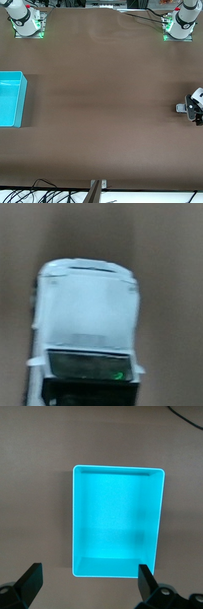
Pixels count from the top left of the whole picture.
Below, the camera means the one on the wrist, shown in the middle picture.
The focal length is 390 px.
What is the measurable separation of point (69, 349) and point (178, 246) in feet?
0.287

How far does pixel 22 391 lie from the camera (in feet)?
0.742

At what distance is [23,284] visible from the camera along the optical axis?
214 millimetres

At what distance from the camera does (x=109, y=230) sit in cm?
22.0

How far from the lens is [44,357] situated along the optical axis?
191 millimetres

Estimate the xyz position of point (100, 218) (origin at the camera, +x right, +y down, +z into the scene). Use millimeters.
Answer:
(-1, -47, 217)

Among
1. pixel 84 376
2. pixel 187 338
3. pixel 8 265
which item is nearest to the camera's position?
pixel 84 376

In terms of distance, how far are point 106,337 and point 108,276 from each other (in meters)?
0.031

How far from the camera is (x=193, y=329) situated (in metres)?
0.246

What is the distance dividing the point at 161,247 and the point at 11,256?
0.276 feet

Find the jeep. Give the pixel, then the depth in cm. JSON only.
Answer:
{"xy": [87, 318], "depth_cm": 20.1}

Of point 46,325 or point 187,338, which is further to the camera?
point 187,338

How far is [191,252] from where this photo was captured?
0.235 metres

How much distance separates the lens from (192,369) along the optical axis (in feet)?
0.824

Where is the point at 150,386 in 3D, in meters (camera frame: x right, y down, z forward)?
(0.027, 0.048, 0.247)

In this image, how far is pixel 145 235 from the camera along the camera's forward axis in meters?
0.226

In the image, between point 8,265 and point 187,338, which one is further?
point 187,338

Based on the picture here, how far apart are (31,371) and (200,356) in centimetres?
10.3
